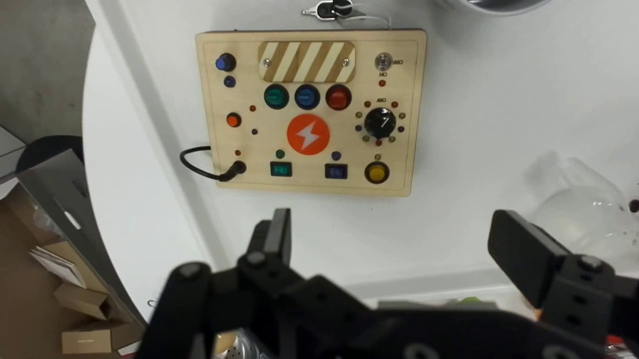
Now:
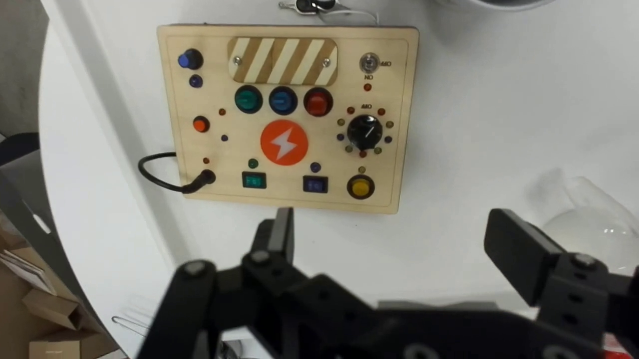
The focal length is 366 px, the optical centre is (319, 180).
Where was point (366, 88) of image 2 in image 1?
[381, 83]
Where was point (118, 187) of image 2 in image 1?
[154, 180]
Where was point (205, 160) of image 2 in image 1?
[237, 152]
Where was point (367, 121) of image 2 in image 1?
[382, 113]
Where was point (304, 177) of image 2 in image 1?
[326, 165]
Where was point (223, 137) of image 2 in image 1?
[254, 131]
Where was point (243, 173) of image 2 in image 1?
[271, 163]
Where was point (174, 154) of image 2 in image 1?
[209, 148]
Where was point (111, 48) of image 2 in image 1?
[151, 54]
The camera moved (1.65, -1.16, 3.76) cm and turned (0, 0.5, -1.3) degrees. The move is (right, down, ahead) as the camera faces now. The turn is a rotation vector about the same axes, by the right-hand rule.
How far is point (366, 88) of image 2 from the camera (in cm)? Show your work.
In image 1: (381, 83)
Lens distortion: small
With the camera's turn undone = (381, 83) rotated by (0, -0.5, 1.3) degrees = (380, 85)
Disparity in x = 380 - 366 = 14 px
Pixels from centre = 380 - 319 = 61 px
Depth = (focal length · move right - pixels from centre · move ahead) / disparity = (366 · 1.65 - 61 · 3.76) / 14 = (603.9 - 229.36) / 14 = 374.54 / 14 = 26.8 cm
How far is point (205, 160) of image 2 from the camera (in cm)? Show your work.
In image 1: (237, 152)
Lens distortion: small
With the camera's turn undone = (237, 152) rotated by (0, -0.5, 1.3) degrees = (234, 150)
Disparity in x = 234 - 205 = 29 px
Pixels from centre = 234 - 319 = -85 px
Depth = (focal length · move right - pixels from centre · move ahead) / disparity = (366 · 1.65 - (-85) · 3.76) / 29 = (603.9 - (-319.6)) / 29 = 923.5 / 29 = 31.8 cm
